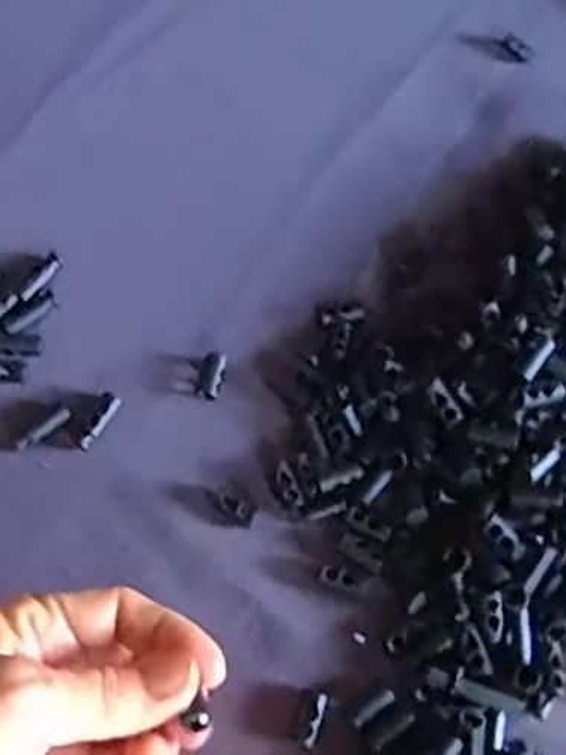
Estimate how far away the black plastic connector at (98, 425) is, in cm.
34.0
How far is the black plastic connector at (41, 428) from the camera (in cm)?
33.8
